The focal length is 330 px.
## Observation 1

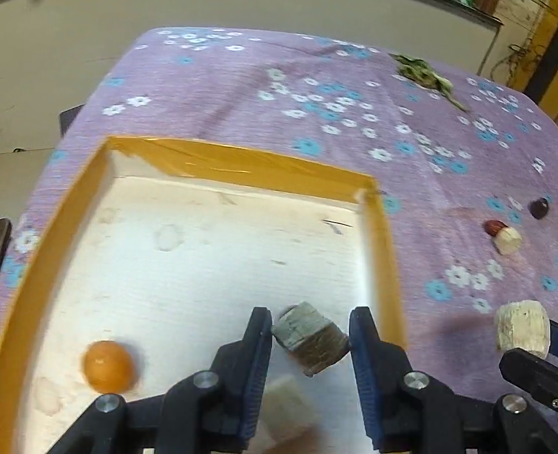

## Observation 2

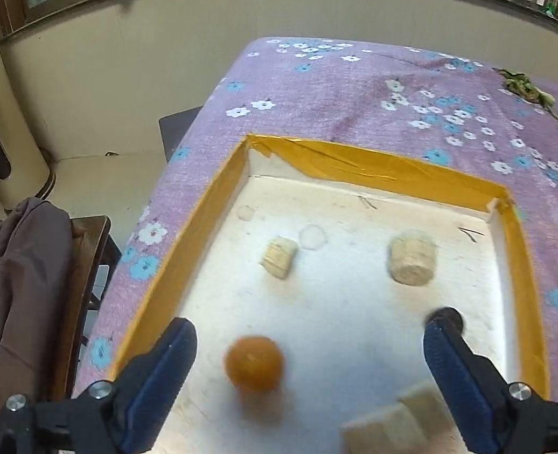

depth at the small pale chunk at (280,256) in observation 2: 21.1 cm
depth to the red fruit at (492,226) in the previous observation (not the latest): 28.7 cm
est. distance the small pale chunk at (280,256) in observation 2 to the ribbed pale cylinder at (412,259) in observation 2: 8.5 cm
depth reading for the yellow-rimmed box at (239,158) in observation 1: 25.8 cm
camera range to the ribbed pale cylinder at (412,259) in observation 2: 20.0 cm
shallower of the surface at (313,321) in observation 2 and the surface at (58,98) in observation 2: The surface at (313,321) in observation 2
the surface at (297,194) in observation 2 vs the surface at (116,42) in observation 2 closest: The surface at (297,194) in observation 2
